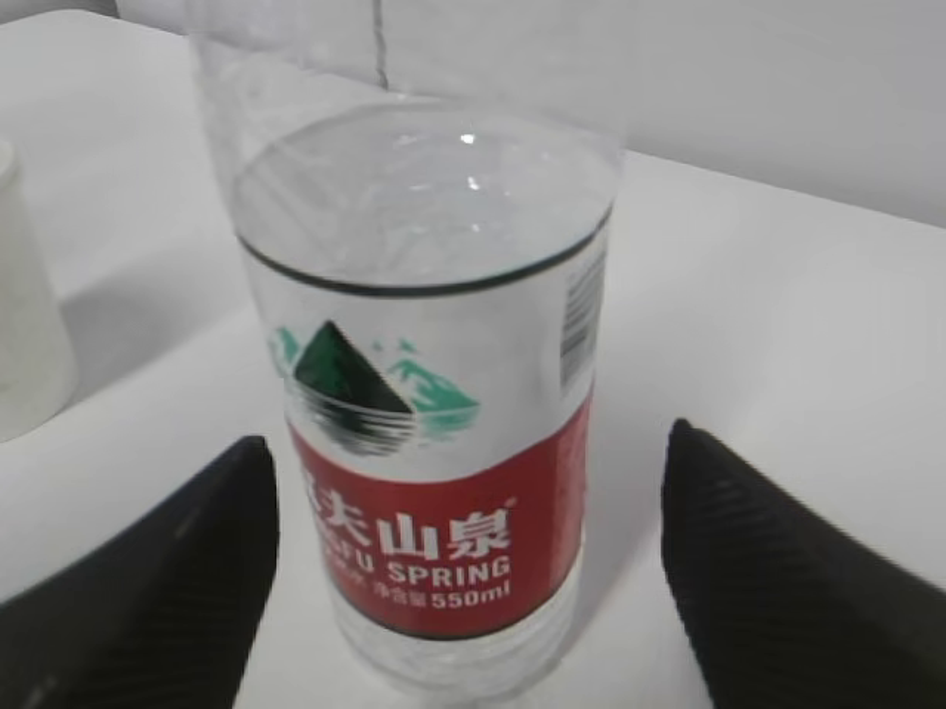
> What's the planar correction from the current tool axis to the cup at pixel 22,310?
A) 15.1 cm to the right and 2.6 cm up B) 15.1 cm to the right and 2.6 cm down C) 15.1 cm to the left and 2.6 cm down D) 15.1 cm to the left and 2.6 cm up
C
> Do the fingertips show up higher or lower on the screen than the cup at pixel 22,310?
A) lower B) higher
A
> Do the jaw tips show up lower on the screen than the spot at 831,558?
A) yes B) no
B
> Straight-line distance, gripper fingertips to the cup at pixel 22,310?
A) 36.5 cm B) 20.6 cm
B
